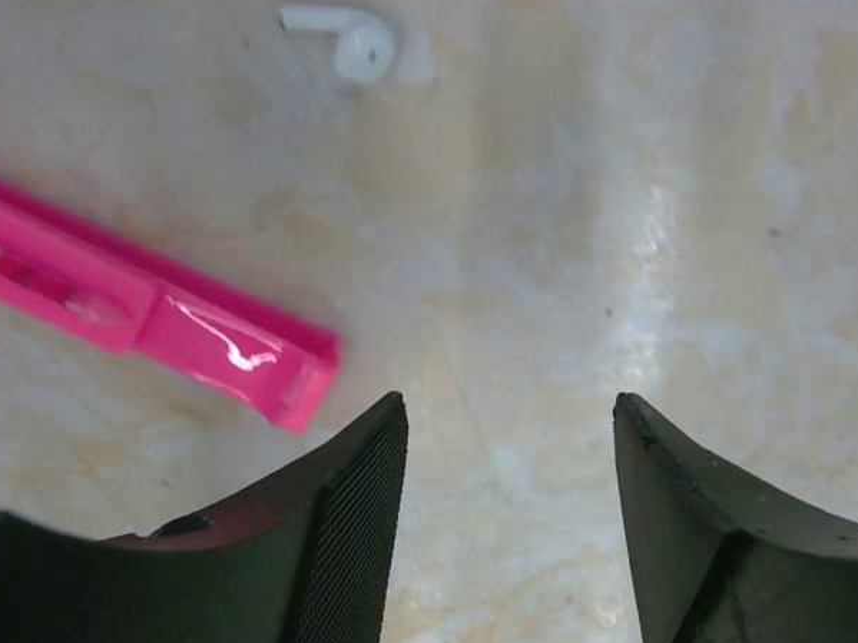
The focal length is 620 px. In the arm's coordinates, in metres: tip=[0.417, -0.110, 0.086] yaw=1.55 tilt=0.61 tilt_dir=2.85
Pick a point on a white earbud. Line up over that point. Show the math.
White earbud: at (364, 56)
Going straight down, the gripper lands at: (476, 335)
Gap right in the picture ≈ -0.032 m
Gap up in the picture ≈ 0.085 m
Picture right, in the arm's axes = (cos(yaw), sin(yaw)) = (cos(1.55), sin(1.55)) = (0.021, 1.000)
Picture up, in the arm's axes = (-sin(yaw), cos(yaw)) = (-1.000, 0.021)
Move = gap right * picture right + gap up * picture up = -0.032 * (0.021, 1.000) + 0.085 * (-1.000, 0.021) = (-0.086, -0.030) m
Target = tip + move = (0.417, -0.110) + (-0.086, -0.030) = (0.331, -0.140) m
Distance to move = sqrt((-0.086)^2 + (-0.030)^2) = 0.091 m
Lined up to begin with (within 0.02 m)? 0.091 >= 0.02, so no
